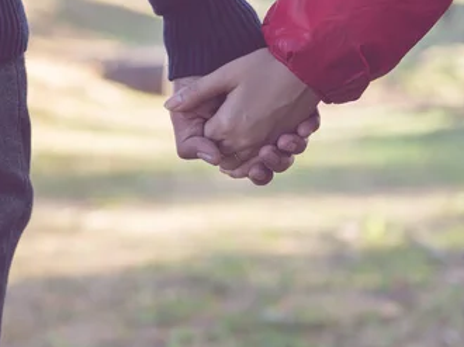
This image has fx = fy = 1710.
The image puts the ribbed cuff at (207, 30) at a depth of 1.74 m.
